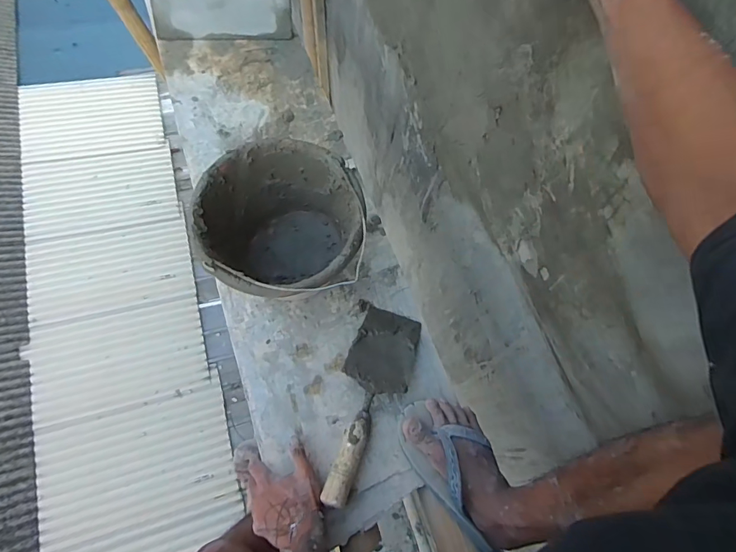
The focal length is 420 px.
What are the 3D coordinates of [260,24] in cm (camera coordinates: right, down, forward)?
(-23.4, -54.6, 91.8)

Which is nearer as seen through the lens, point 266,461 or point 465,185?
point 266,461

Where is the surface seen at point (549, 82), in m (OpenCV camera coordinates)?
(0.220, -0.235, 0.513)

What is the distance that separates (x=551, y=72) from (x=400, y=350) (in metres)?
0.42

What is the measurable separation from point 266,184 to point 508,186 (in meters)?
0.38

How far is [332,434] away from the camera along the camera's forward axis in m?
0.61

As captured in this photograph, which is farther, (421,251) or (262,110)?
(421,251)

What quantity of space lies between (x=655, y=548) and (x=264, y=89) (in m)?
0.91

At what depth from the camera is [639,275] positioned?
0.46 m

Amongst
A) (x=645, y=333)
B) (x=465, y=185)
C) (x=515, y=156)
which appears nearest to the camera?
(x=645, y=333)

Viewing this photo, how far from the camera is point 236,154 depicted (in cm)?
62.0

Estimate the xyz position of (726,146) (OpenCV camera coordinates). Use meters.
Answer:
(0.222, -0.080, 0.261)

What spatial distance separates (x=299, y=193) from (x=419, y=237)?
0.53 metres

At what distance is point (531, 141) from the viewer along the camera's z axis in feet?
1.90

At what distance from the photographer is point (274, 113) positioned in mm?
845

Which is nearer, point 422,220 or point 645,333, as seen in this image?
point 645,333

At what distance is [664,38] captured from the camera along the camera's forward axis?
295mm

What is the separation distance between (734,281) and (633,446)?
0.23 metres

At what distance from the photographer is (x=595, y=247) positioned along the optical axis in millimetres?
513

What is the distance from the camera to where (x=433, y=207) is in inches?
39.78

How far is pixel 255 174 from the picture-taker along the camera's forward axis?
2.132 ft

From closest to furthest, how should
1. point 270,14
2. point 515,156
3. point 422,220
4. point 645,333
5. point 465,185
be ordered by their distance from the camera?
point 645,333 < point 515,156 < point 465,185 < point 270,14 < point 422,220

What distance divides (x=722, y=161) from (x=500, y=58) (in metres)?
0.41
